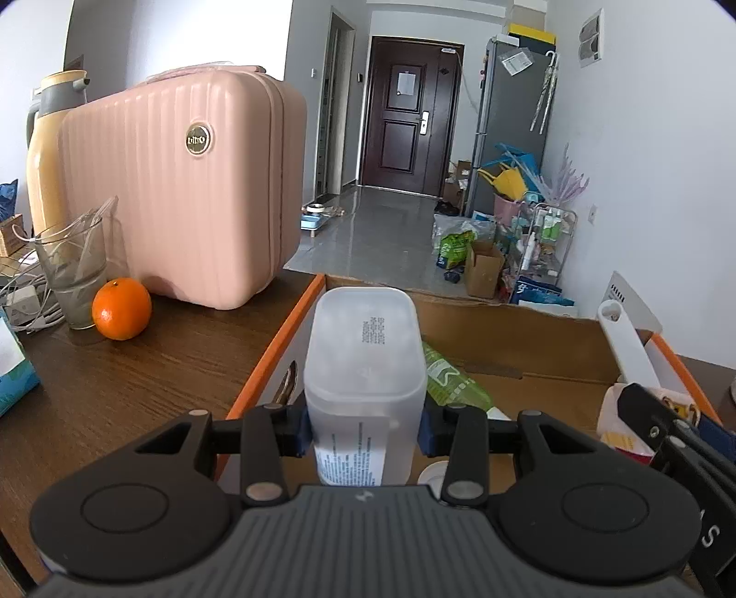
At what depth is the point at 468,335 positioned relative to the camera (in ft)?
0.939

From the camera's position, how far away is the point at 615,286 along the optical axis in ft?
3.533

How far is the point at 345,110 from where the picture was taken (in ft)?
11.139

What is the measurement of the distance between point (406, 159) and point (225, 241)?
4.422 meters

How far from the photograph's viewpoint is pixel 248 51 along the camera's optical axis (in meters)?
1.974

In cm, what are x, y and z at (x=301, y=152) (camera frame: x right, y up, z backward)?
(-7.0, 16.6, -34.3)

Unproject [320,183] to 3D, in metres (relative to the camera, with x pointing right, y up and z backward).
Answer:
(-0.482, 1.309, -3.495)

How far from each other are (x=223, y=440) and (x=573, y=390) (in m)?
0.309

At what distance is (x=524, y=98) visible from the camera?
212.3 centimetres

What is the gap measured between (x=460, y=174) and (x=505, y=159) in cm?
150.1

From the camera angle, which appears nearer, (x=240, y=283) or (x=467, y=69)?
(x=240, y=283)

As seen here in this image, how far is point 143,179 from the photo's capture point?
261 mm

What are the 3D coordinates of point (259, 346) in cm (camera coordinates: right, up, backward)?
(-9.7, -3.6, -30.2)

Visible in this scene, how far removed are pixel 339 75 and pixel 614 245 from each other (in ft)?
10.944

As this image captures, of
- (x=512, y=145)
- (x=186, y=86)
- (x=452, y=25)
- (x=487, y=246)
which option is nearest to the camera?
(x=186, y=86)

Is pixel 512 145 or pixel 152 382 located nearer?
pixel 152 382

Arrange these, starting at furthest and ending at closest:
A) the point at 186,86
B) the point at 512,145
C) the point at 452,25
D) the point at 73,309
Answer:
1. the point at 452,25
2. the point at 512,145
3. the point at 73,309
4. the point at 186,86

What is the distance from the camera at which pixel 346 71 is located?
124.35 inches

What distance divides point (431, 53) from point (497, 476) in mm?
4683

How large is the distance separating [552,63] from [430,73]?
2105mm

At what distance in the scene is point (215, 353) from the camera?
284 millimetres

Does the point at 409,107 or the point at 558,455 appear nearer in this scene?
the point at 558,455

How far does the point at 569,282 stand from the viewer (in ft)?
5.153
